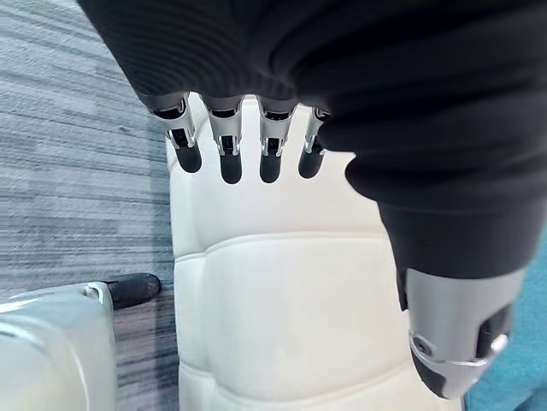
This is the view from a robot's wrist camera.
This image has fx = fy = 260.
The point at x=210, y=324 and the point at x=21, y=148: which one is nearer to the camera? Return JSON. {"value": "point at x=210, y=324"}
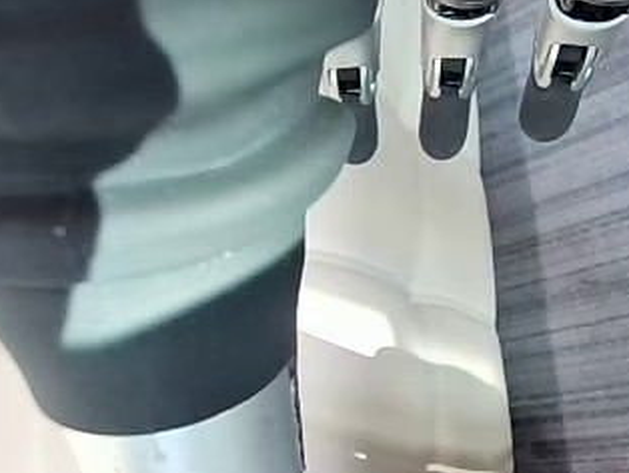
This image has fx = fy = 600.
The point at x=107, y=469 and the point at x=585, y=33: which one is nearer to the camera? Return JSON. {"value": "point at x=107, y=469"}
